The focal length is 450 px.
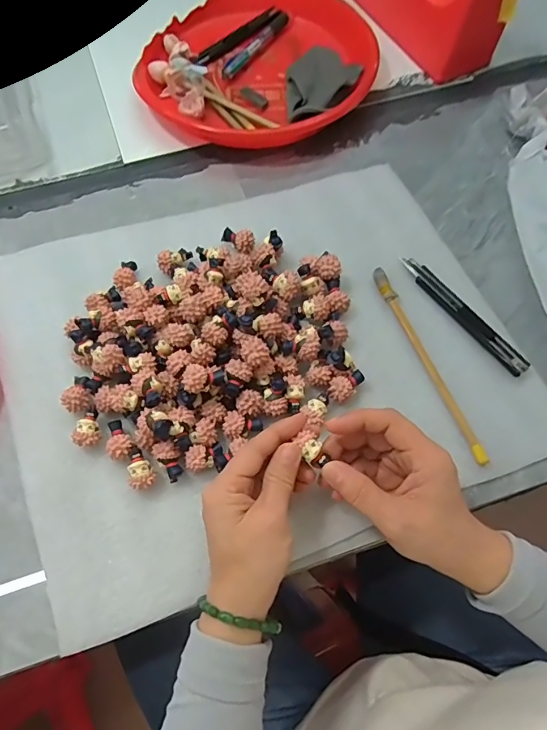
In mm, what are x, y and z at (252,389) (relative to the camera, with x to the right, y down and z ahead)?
(-17, 20, 352)

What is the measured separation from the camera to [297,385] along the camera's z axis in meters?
0.354

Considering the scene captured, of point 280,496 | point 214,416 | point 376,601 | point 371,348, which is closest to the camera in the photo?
point 280,496

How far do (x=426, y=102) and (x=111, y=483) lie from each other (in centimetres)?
53.6

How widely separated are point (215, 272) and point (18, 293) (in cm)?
17.5

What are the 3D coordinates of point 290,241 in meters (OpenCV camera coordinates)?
(0.015, -0.114, 0.439)

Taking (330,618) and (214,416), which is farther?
(330,618)

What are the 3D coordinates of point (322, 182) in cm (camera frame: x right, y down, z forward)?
(4.8, -18.3, 48.0)

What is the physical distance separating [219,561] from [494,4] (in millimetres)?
591

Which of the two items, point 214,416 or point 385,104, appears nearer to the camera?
point 214,416

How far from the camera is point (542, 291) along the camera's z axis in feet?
1.308

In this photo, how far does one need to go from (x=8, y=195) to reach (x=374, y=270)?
14.53 inches

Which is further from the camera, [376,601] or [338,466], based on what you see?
[376,601]

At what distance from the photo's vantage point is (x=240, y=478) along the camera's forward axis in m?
0.279

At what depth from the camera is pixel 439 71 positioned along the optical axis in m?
0.554

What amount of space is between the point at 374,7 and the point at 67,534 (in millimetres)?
688

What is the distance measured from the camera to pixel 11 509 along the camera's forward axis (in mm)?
319

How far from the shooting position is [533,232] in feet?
1.416

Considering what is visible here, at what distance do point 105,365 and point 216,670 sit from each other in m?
0.217

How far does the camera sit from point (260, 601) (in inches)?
10.39

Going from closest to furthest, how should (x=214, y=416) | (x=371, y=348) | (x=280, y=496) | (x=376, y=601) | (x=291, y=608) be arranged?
(x=280, y=496) < (x=214, y=416) < (x=371, y=348) < (x=376, y=601) < (x=291, y=608)

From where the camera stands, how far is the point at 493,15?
508mm

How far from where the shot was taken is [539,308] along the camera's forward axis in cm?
39.6
